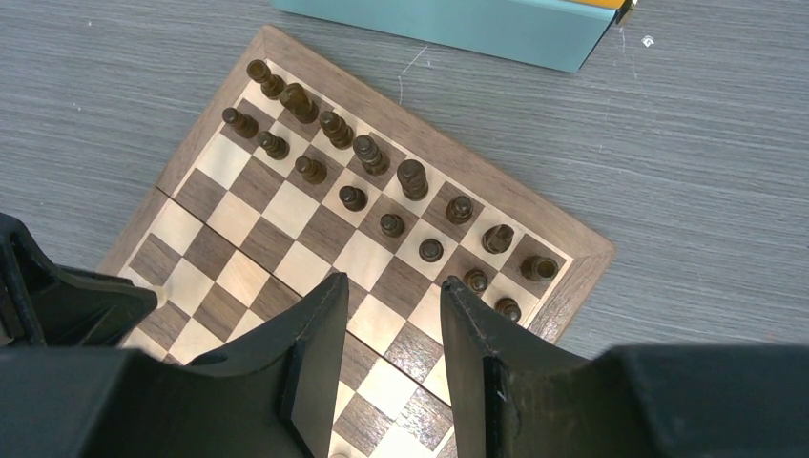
sideways move to the board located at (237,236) - left by 109 millimeters
the board distance along gripper axis - 101 millimeters
